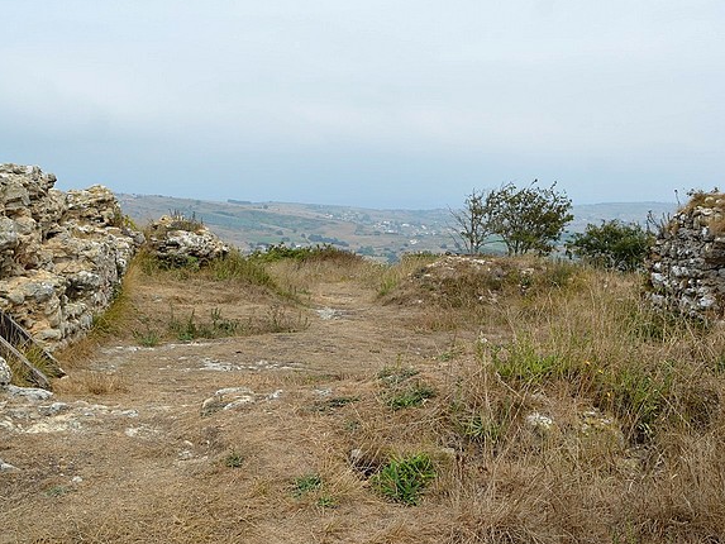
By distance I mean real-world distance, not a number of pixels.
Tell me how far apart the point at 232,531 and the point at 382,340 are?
614cm

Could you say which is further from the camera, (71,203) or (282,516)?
(71,203)

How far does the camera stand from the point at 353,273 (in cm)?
1873

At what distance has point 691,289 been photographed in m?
8.36

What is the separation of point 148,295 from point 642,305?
7.85 meters

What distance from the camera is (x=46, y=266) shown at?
852 centimetres

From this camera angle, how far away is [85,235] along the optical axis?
37.9 ft

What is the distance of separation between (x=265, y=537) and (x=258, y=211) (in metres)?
67.0

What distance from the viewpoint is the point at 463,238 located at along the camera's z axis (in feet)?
67.3

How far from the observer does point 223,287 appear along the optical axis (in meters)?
12.6

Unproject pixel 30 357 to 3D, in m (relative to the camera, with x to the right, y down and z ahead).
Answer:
(-3.16, 0.82, 6.32)

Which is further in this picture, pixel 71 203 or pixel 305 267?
pixel 305 267

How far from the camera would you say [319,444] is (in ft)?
13.8

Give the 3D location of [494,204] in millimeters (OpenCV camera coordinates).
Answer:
(4168, -2138, 20523)

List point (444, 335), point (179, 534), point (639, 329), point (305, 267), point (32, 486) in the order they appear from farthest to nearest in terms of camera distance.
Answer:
point (305, 267) → point (444, 335) → point (639, 329) → point (32, 486) → point (179, 534)

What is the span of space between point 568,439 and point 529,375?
69 cm

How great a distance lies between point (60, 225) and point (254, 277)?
4.13 metres

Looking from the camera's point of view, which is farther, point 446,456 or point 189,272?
point 189,272

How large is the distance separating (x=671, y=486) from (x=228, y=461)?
8.19ft

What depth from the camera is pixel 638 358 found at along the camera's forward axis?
4.66 m

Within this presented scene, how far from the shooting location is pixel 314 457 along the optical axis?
13.2 ft

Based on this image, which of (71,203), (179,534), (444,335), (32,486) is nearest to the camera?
(179,534)

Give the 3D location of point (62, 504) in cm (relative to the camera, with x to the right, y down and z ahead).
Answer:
(-159, 124, 352)
